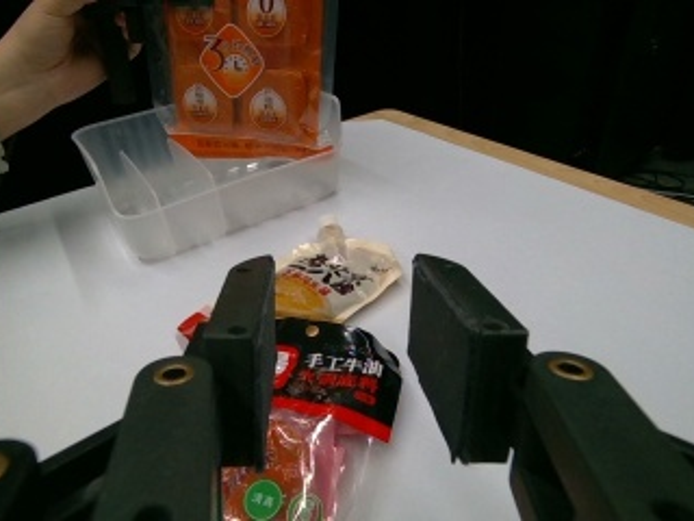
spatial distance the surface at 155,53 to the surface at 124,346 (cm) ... 27.5
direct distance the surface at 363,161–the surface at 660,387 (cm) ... 36.7
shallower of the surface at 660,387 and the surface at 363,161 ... surface at 660,387
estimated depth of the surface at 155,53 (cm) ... 42.1
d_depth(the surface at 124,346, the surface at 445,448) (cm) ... 7.1
